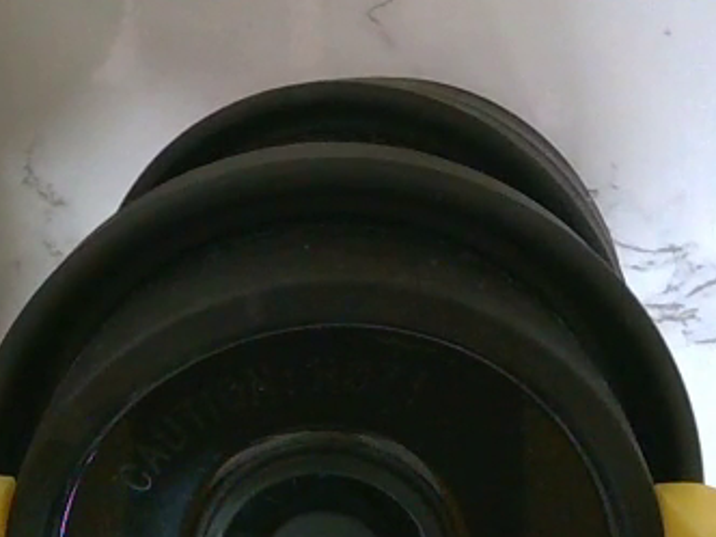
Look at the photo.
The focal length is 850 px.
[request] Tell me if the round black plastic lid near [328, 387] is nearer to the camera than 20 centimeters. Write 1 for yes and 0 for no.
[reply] 1
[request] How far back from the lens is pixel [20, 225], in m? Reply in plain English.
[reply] The range from the camera to pixel [20, 225] is 0.23 meters.
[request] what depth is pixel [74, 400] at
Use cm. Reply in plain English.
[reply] The distance from the camera to pixel [74, 400] is 8 centimeters.
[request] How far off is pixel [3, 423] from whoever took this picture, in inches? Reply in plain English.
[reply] The z-distance from the camera to pixel [3, 423] is 4 inches.
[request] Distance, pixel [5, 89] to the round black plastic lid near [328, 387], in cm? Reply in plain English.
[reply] distance from pixel [5, 89] to the round black plastic lid near [328, 387] is roughly 17 centimeters
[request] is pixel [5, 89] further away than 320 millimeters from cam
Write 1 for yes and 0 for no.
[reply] 0
